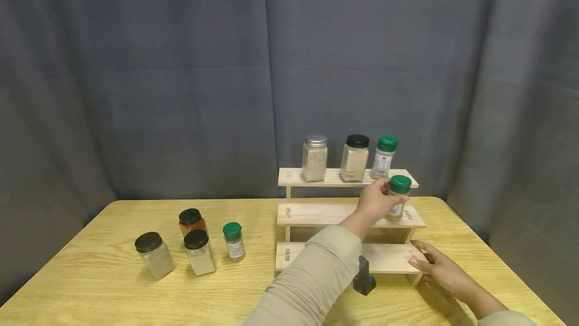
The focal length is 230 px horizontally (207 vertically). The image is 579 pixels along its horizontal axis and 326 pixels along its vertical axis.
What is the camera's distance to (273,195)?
66.6 centimetres

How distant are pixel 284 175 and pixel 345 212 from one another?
0.507 feet

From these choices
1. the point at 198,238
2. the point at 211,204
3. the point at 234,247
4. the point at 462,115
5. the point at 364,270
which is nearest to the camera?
the point at 364,270

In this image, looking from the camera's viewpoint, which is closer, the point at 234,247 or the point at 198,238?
the point at 198,238

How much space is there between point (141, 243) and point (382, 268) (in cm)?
45.2

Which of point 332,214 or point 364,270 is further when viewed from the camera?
point 332,214

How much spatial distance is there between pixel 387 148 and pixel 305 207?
8.31 inches

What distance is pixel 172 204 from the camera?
654 millimetres

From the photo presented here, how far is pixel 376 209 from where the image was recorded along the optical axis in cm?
37.1

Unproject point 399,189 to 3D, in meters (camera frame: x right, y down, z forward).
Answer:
(0.207, 0.053, 0.421)

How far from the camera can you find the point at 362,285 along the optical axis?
32.2 cm

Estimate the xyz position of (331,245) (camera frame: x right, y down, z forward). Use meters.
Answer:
(0.059, 0.123, 0.307)

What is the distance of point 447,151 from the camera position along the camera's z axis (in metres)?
0.632

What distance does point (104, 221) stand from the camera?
60.0 cm

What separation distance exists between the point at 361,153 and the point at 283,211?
20.7 cm

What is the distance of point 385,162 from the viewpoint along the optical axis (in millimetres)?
462

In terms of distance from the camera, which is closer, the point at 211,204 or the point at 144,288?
the point at 144,288

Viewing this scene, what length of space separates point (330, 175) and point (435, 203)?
1.249ft

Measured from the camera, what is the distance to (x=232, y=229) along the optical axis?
0.457 meters

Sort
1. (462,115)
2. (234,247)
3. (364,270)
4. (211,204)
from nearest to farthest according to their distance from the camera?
(364,270) < (234,247) < (462,115) < (211,204)

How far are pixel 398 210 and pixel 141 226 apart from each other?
0.618 m

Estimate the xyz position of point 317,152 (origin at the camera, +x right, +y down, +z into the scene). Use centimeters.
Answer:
(5.7, -2.3, 44.1)

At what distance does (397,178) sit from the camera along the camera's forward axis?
42.4cm
